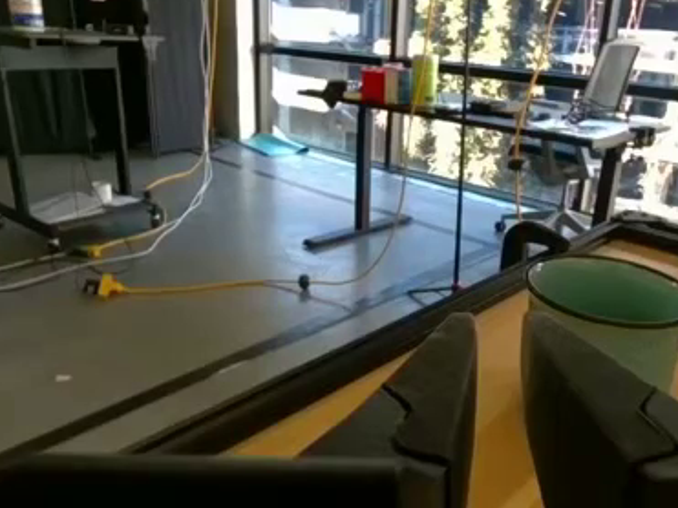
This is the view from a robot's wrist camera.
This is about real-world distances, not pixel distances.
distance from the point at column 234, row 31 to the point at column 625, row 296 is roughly 4.85m
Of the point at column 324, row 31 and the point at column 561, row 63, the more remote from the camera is the point at column 324, row 31.
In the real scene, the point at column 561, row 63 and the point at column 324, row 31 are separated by 1.95m, point to point.
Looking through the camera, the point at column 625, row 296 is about 0.39m away.
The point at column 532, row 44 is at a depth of 3.25m.
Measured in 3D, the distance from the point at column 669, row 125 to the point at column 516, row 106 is 0.84m.
